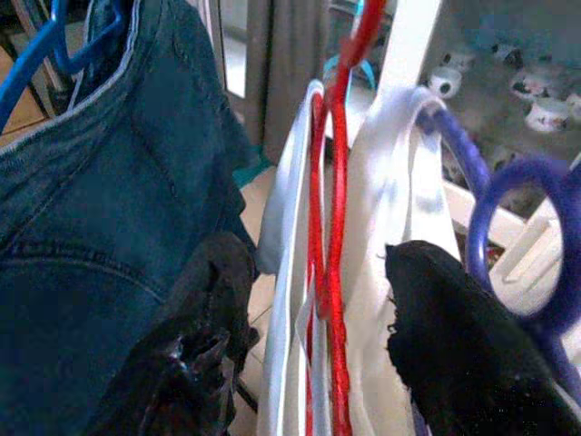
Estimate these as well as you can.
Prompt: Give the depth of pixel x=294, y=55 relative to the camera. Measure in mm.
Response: 1083 mm

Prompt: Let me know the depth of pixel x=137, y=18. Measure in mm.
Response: 201 mm

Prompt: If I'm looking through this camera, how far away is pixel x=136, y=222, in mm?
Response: 245 mm

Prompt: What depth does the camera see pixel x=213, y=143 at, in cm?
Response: 38 cm

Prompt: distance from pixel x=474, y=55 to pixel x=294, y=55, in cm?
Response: 57 cm

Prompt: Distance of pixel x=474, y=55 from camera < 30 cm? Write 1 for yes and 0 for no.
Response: 0

